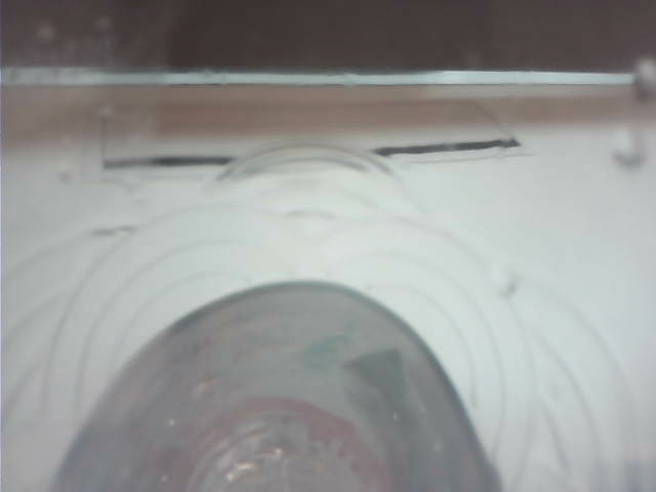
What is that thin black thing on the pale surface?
a dark line with a gap
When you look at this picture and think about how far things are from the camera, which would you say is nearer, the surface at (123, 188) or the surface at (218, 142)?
surface at (123, 188)
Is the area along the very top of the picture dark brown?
yes, it's dark brown
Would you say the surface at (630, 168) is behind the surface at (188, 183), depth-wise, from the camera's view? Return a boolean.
True
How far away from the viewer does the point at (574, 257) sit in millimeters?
335
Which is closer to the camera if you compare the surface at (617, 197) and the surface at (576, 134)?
surface at (617, 197)
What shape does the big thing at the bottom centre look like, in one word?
dome
